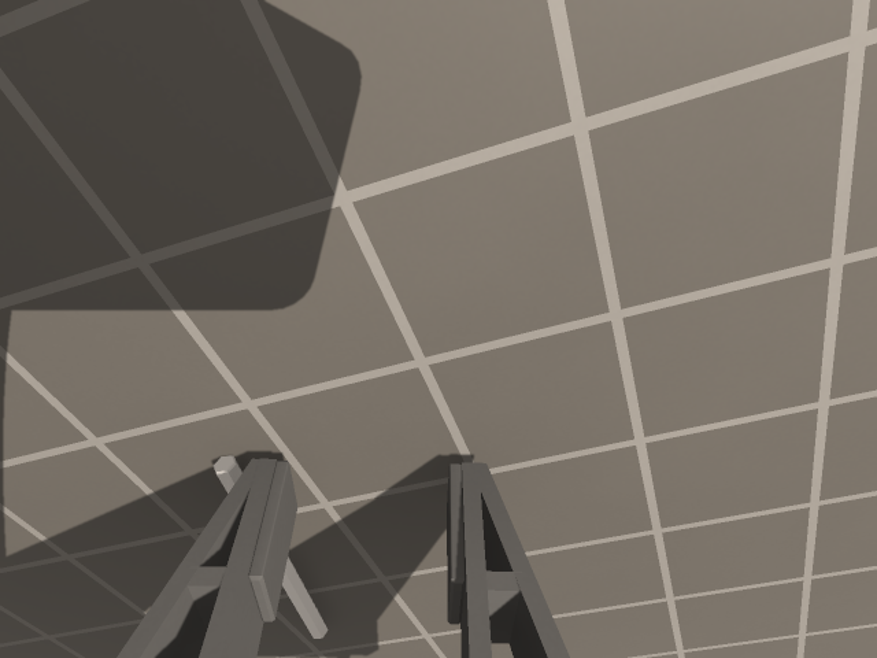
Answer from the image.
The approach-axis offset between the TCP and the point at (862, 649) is 0.6 cm.
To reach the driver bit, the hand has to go left.
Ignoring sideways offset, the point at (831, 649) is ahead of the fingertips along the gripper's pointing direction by 0.6 cm.
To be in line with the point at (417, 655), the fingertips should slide 0.7 cm right.
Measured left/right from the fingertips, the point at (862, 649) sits 12.6 cm right.
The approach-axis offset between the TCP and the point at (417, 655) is 0.5 cm.
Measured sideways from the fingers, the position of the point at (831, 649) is 11.8 cm right.
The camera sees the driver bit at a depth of 13.9 cm.
